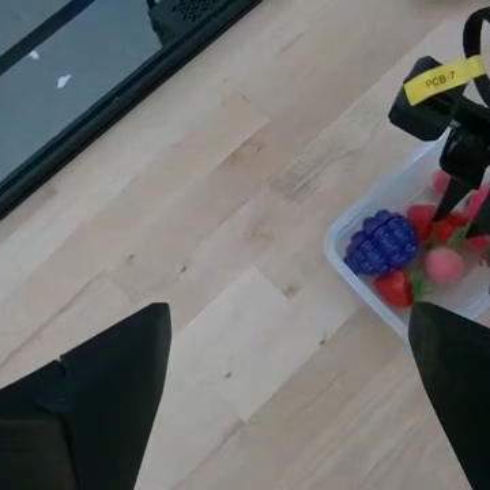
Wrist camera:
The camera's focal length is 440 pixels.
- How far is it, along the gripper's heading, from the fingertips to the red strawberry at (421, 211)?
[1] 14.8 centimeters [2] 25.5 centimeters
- 2
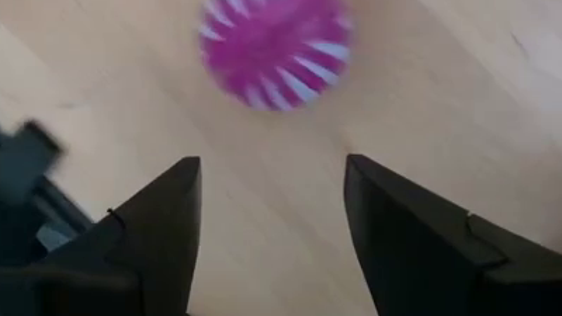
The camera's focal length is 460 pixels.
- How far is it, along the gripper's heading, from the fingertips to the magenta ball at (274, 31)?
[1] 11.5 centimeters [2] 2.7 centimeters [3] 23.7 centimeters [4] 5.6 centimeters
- 4
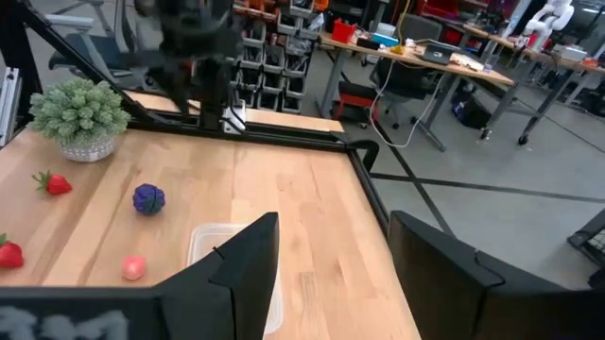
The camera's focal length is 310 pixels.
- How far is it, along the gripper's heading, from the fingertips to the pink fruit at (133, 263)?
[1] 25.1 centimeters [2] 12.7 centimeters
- 1
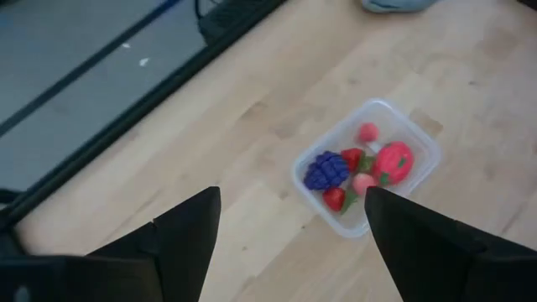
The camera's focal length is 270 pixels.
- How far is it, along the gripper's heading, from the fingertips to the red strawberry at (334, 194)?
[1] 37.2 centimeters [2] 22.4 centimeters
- 2
